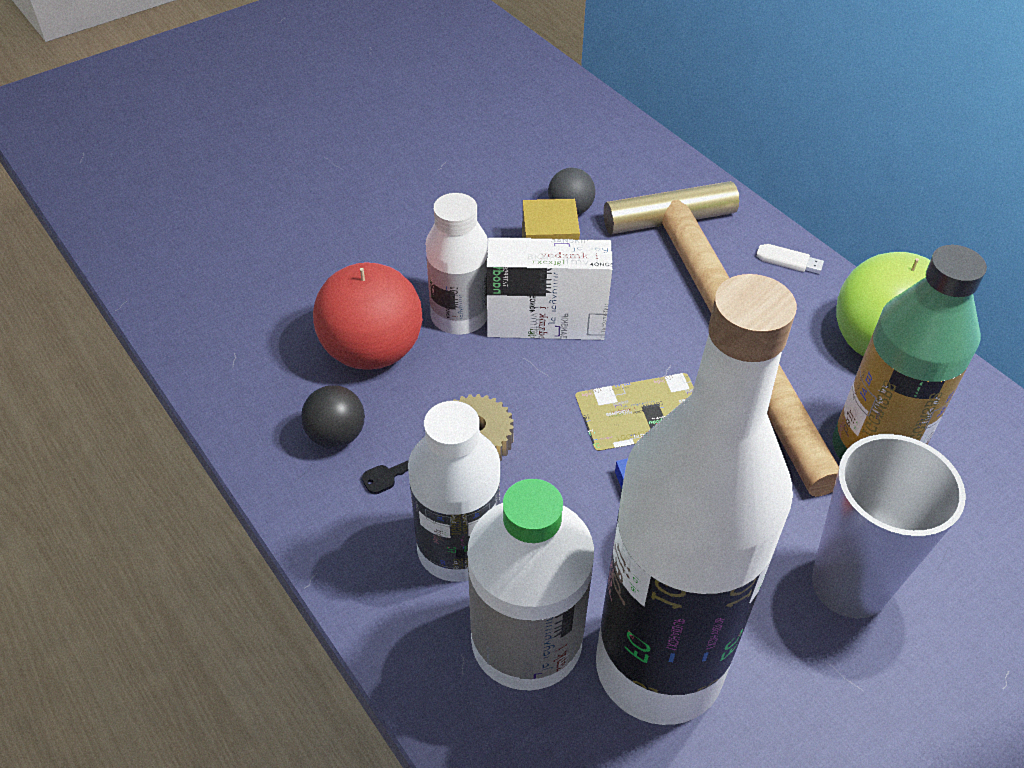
Relative to the camera, the card seen at <630, 408> sits at a depth of 741mm.
The distance between the lens and the bottle seen at <457, 266> is 735mm.
In this image, the depth of the ball seen at <573, 188> is roughly 848mm.
